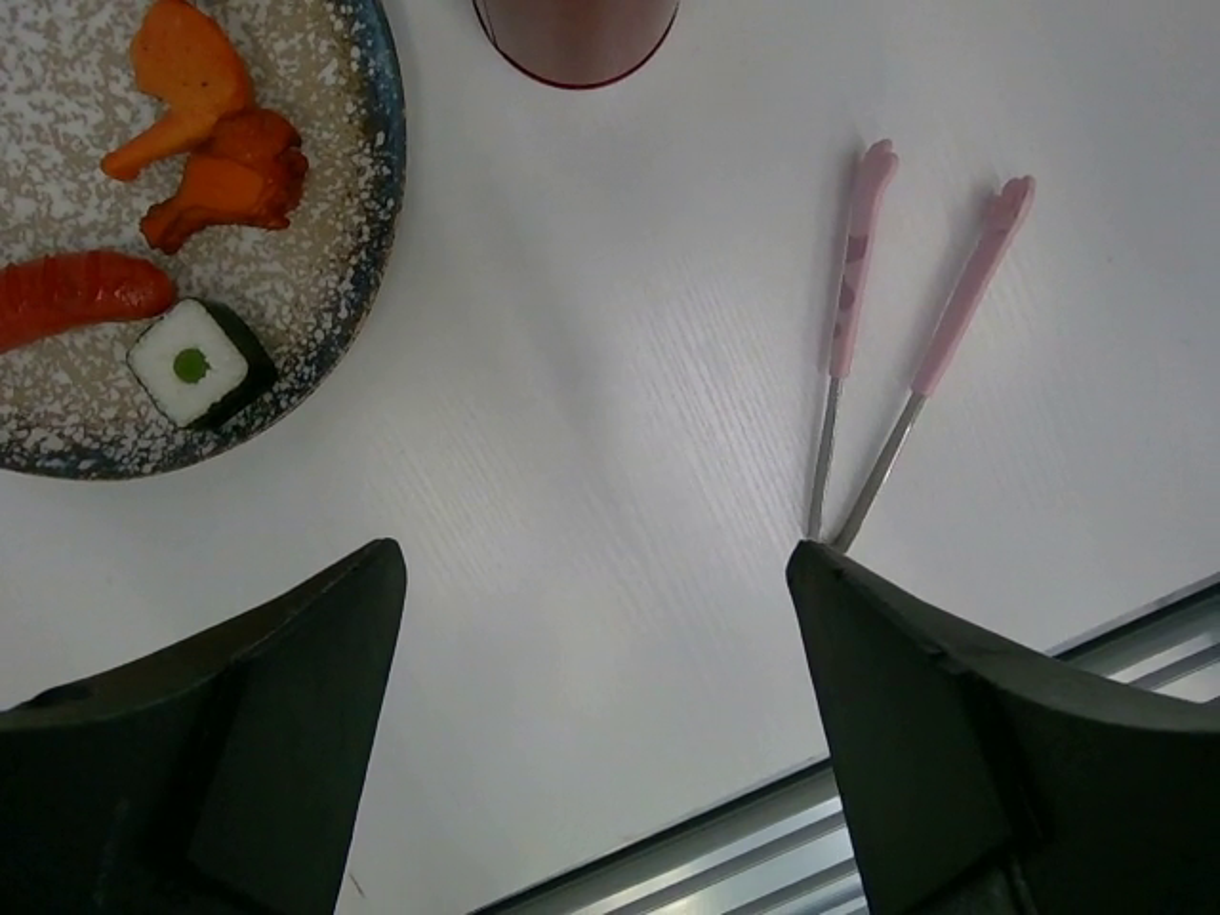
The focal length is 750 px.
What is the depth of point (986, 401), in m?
0.345
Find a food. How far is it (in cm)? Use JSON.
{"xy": [58, 294], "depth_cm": 28.1}
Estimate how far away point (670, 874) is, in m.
0.388
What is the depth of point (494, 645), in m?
0.356
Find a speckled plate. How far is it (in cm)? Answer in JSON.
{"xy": [79, 418], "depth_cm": 31.3}
